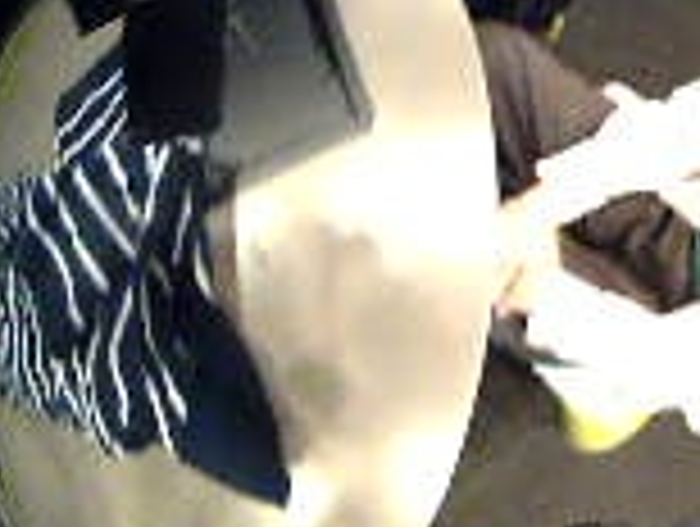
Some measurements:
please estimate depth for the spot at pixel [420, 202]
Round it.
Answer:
About 0.24 m from the camera.
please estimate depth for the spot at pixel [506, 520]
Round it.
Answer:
About 0.93 m from the camera.
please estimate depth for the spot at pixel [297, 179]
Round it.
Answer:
About 0.25 m from the camera.
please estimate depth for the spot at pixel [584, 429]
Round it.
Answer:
About 0.50 m from the camera.
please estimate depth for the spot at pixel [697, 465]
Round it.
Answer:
About 0.78 m from the camera.
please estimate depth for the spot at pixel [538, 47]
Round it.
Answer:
About 0.40 m from the camera.
